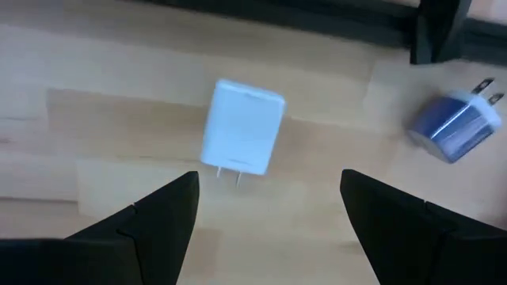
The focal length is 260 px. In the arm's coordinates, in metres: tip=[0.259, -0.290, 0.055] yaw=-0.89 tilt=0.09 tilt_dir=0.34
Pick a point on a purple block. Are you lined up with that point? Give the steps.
Purple block: pixel (458, 126)
Spot straight below the gripper: (269, 157)
Gap right in the picture ≈ 0.107 m
Gap up in the picture ≈ 0.016 m
Picture right, in the arm's axes = (cos(yaw), sin(yaw)) = (cos(-0.89), sin(-0.89)) = (0.629, -0.777)
Picture up, in the arm's axes = (-sin(yaw), cos(yaw)) = (0.777, 0.629)
Move = gap right · picture right + gap up · picture up = 0.107 · (0.629, -0.777) + 0.016 · (0.777, 0.629) = (0.080, -0.073) m
Goal = tip + move = (0.259, -0.290) + (0.080, -0.073) = (0.339, -0.363) m
Length of the move = √(0.080² + (-0.073)²) = 0.108 m
Lined up (within 0.02 m)? 0.108 ≥ 0.02, so no
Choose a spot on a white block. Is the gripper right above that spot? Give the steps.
White block: pixel (241, 138)
Spot straight below the gripper: (269, 157)
Gap right in the picture ≈ -0.016 m
Gap up in the picture ≈ 0.010 m
Picture right, in the arm's axes = (cos(yaw), sin(yaw)) = (cos(-0.89), sin(-0.89)) = (0.629, -0.777)
Picture up, in the arm's axes = (-sin(yaw), cos(yaw)) = (0.777, 0.629)
Move = gap right · picture right + gap up · picture up = -0.016 · (0.629, -0.777) + 0.010 · (0.777, 0.629) = (-0.002, 0.019) m
Goal = tip + move = (0.259, -0.290) + (-0.002, 0.019) = (0.257, -0.271) m
Length of the move = √((-0.002)² + 0.019²) = 0.019 m
Lined up (within 0.02 m)? 0.019 < 0.02, so yes
